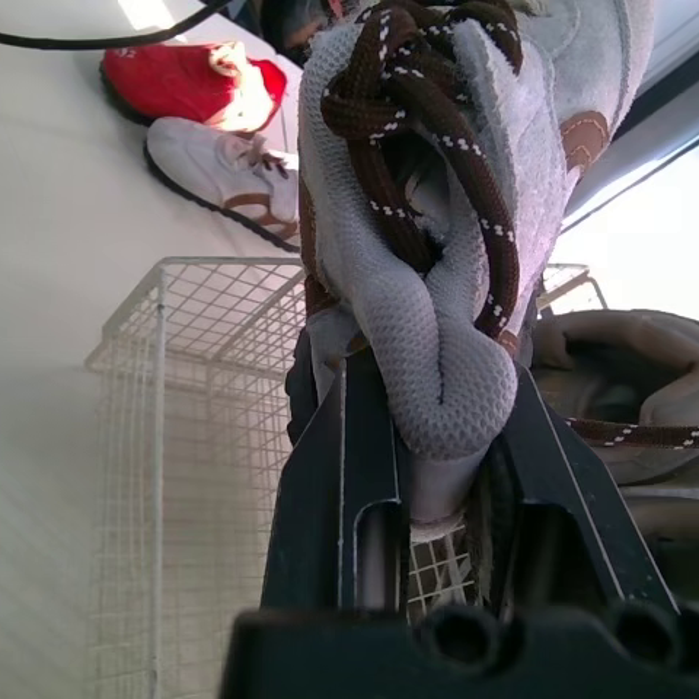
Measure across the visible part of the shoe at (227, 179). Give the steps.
Real size ~ 6.4 cm
Edge pixels: (212, 209), (249, 140)
Apparent size = sqrt((249 - 212)**2 + (209 - 140)**2) = 78 px
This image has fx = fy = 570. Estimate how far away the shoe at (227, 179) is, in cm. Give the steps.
Depth = focal length * real size / apparent size = 570 * 6.4 / 78 = 46.8 cm
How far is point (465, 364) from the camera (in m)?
0.065
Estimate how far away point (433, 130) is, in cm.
7.0
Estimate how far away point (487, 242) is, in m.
0.073
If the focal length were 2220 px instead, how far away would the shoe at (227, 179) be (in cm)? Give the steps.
Depth = focal length * real size / apparent size = 2220 * 6.4 / 78 = 182.2 cm
